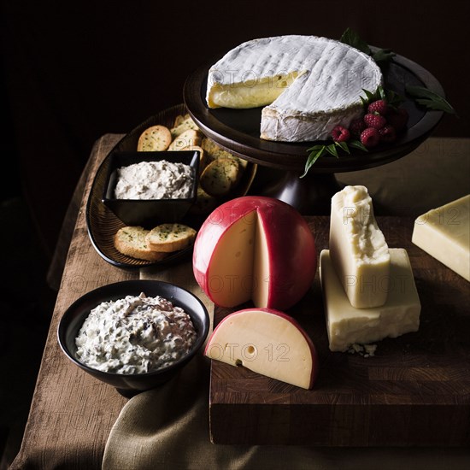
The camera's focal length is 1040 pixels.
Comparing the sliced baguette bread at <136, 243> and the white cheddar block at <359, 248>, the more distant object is the sliced baguette bread.
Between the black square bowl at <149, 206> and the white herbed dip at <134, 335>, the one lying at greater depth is the black square bowl.
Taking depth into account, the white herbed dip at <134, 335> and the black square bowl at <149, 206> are 0.208 meters apart.
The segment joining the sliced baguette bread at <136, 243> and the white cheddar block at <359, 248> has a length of 0.270 meters.
